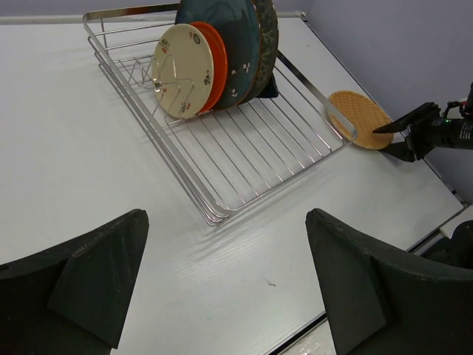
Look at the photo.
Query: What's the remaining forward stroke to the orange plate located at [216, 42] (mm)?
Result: Approx. 377 mm.
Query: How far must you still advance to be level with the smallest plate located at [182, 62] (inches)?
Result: Roughly 14.9 in ahead of the tips.
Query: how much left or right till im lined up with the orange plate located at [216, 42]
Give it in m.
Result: It's 0.028 m left.
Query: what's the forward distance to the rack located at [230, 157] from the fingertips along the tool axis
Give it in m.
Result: 0.285 m more.
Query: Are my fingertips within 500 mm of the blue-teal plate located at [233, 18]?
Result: Yes
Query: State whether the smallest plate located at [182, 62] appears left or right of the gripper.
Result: left
